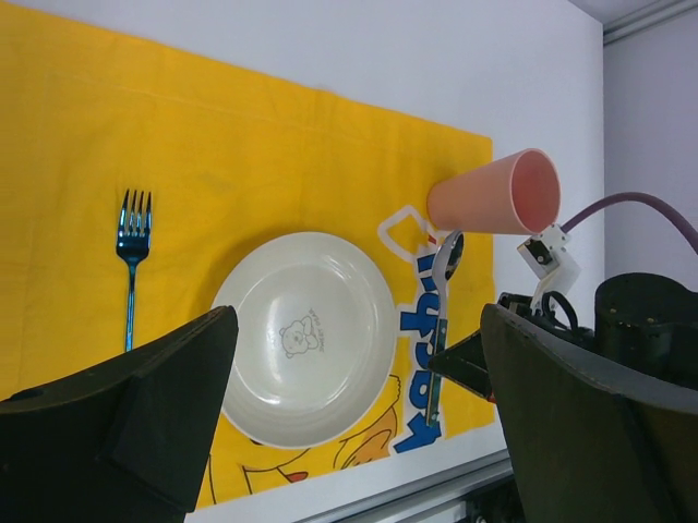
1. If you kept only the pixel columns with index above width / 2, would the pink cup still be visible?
yes
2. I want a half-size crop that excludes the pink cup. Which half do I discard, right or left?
right
